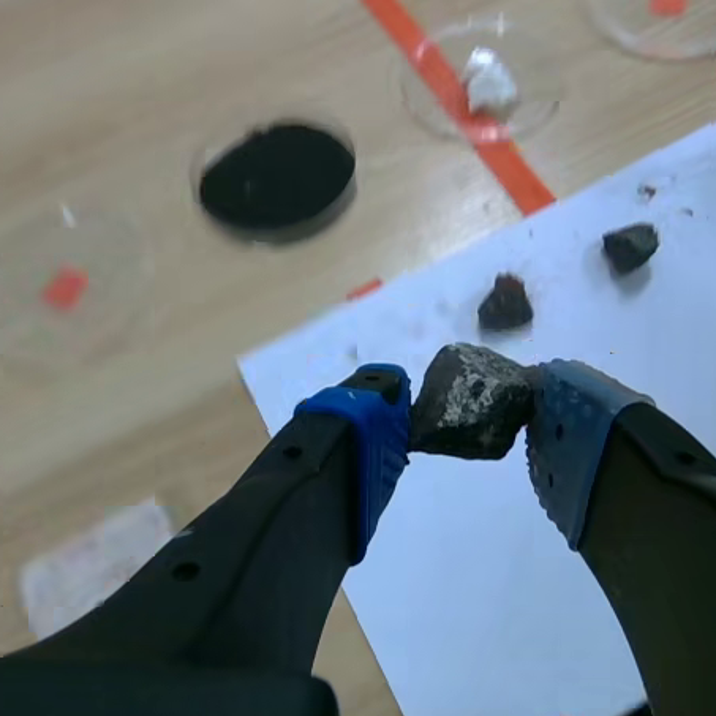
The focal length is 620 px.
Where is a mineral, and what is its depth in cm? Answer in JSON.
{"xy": [471, 400], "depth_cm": 12.5}
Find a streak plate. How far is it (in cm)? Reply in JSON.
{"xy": [94, 560], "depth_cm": 24.6}
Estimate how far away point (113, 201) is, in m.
0.330
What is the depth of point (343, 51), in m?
0.365
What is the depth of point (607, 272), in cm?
30.3
